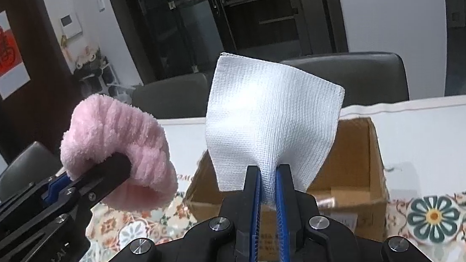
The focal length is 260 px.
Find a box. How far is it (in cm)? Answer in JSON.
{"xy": [348, 187], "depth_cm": 40.6}
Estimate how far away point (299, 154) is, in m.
0.124
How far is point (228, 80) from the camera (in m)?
0.138
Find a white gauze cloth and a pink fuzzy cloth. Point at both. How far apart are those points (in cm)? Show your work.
White gauze cloth: at (271, 115), depth ≈ 12.5 cm
Pink fuzzy cloth: at (105, 126), depth ≈ 13.5 cm
Difference in the image plane ≈ 10.0 cm
Depth difference = 13.5 − 12.5 = 1.0 cm
Straight-line distance = √(difference in the image plane² + depth difference²) = √(10.0² + 1.0²) = 10.0 cm
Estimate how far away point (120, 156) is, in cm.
14.0
